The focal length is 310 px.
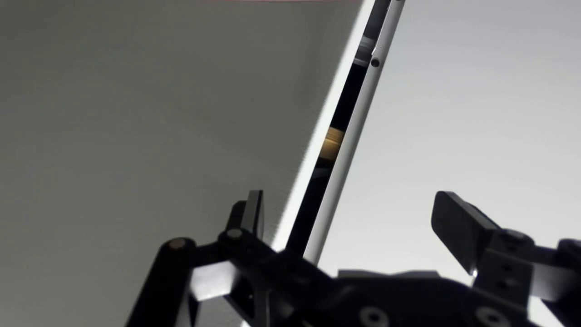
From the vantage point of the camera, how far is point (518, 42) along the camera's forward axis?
0.53m

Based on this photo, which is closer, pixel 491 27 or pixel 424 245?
pixel 424 245

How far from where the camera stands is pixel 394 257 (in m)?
0.45

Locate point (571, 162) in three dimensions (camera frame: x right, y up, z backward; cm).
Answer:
(44.1, 0.0, -48.1)

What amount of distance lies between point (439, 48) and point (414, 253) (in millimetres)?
344

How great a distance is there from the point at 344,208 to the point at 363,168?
0.07 m

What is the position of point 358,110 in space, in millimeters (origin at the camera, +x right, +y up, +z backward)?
(120, 87, -510)

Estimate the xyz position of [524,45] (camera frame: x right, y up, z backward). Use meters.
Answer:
(0.409, 0.201, -0.533)

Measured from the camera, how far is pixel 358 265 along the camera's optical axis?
0.45 meters

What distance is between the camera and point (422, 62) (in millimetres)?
523

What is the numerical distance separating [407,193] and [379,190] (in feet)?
0.14

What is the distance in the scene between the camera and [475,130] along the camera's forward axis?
493mm

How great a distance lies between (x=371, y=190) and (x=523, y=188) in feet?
0.76

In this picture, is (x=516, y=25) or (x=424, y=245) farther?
(x=516, y=25)

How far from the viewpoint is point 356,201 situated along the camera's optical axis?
465 mm

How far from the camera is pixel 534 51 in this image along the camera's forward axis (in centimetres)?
53.1

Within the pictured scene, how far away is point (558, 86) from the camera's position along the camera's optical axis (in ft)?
1.69

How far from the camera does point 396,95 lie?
1.669 ft

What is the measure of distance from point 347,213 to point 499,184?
0.782ft

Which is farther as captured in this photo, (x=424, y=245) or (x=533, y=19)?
(x=533, y=19)

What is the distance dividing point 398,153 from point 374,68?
156 mm
